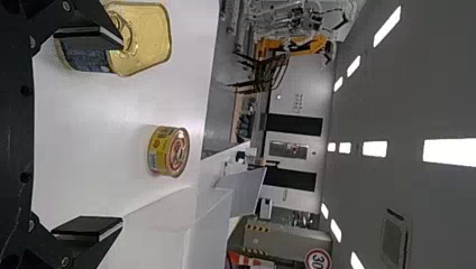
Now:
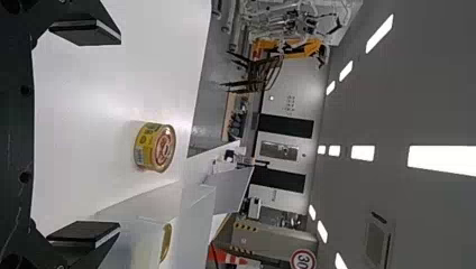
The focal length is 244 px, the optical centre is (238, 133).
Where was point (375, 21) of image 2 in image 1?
[382, 14]
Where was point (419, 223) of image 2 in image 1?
[438, 219]
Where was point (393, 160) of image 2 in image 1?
[407, 156]
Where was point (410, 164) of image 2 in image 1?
[425, 158]
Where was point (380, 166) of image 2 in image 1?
[393, 162]
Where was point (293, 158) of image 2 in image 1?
[303, 157]
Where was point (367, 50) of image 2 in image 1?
[375, 45]
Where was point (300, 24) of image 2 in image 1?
[305, 21]
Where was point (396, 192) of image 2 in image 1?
[412, 187]
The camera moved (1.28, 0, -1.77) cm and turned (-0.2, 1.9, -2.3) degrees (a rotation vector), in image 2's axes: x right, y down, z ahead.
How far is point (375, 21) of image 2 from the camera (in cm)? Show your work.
In image 1: (382, 14)
Lens distortion: small
Corrected for the turn = (382, 14) rotated by (0.2, -1.9, 2.3) degrees = (376, 21)
Shift in x = 376 − 375 = 1 px, too small to triangulate
Depth ≈ 518.6 cm
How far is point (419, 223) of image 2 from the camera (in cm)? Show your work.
In image 1: (438, 219)
Lens distortion: small
Corrected for the turn = (438, 219) rotated by (0.2, -1.9, 2.3) degrees = (421, 223)
Shift in x = 421 − 419 = 2 px, too small to triangulate
Depth ≈ 276.0 cm
